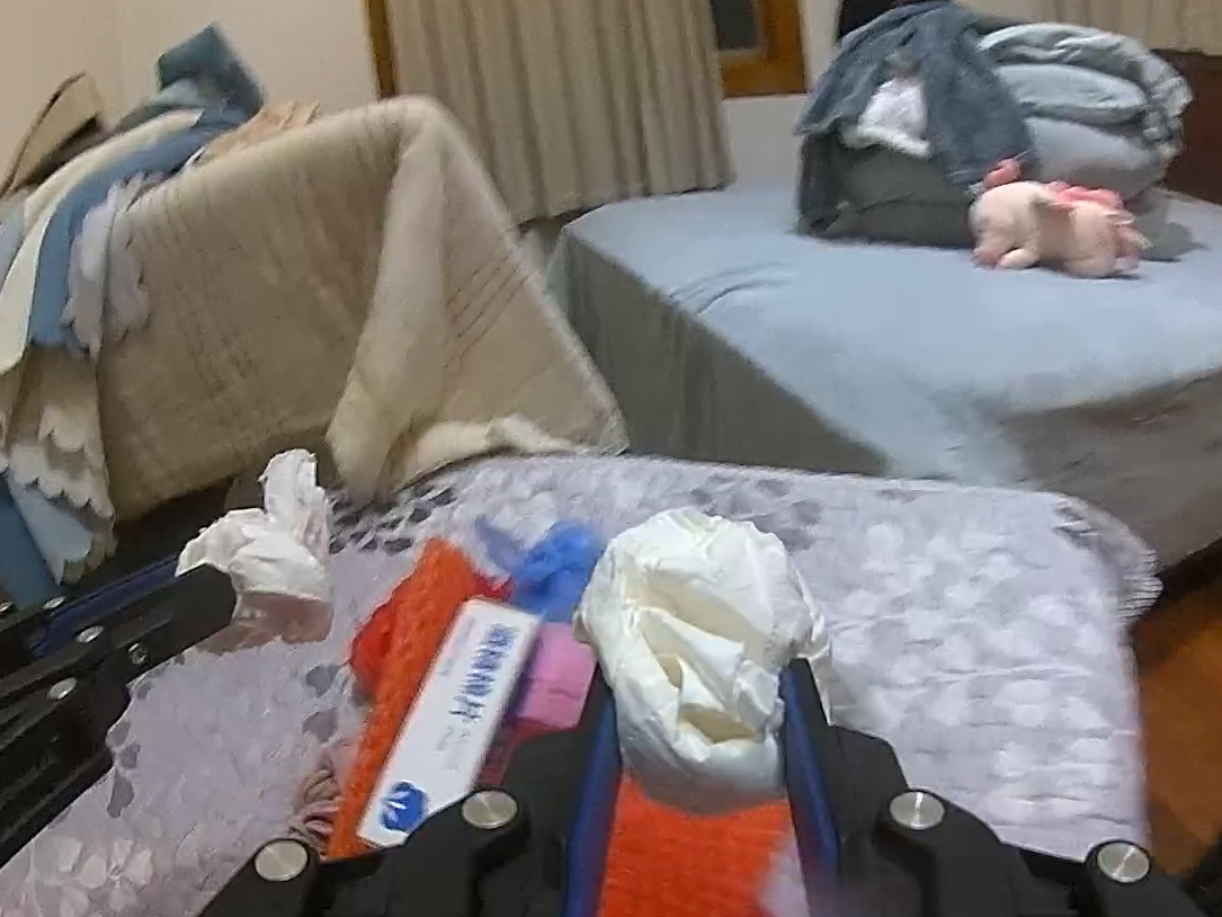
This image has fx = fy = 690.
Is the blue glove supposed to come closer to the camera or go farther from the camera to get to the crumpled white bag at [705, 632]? Closer.
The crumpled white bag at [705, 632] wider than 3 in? No.
